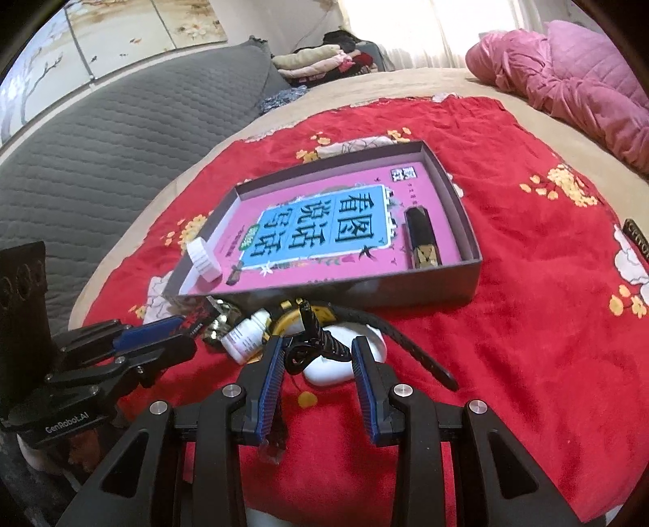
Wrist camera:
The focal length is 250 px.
the bottle at x=246, y=335 range from camera ... 0.189 meters
camera-nearest of the watch at x=404, y=342 and the spot at pixel x=240, y=174 ... the watch at x=404, y=342
foreground pick, the spot at pixel x=215, y=272 vs the spot at pixel x=178, y=204 ... the spot at pixel x=215, y=272
the spot at pixel x=113, y=265 range from camera ... 0.464 meters
measured depth of the spot at pixel x=442, y=378 ... 0.109 meters
farther target (the spot at pixel x=355, y=114, the spot at pixel x=205, y=217) ... the spot at pixel x=355, y=114
